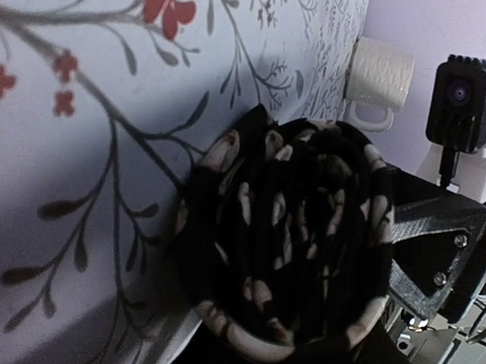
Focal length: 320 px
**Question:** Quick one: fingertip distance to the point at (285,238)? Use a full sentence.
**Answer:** From the end effector fingertips to the point at (285,238) it is 0.028 meters.

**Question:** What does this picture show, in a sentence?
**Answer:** It shows a bunched-up black and cream patterned cloth by a floral-patterned surface, with a white mug and a small black camera nearby.

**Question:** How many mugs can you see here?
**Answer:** One

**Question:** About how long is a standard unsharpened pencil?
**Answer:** About 19 cm (7.5 inches)

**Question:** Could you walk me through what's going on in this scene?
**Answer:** A bundle of black cloth with pale patches is rolled or bunched up next to a surface patterned with dark branches and red flowers. Behind it is a white textured mug lying on its side, and on the right there is a small black camera with some dark mechanical parts and wires.

